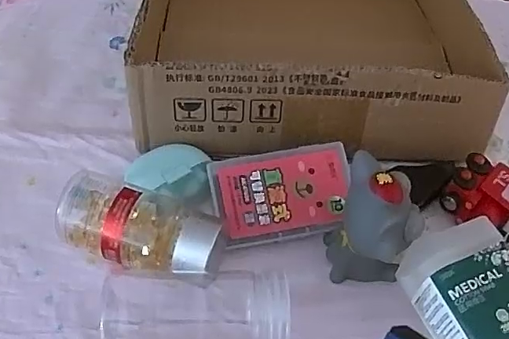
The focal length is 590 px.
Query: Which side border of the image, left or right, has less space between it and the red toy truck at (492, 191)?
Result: right
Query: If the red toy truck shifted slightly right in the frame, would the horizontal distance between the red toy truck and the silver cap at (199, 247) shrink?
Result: no
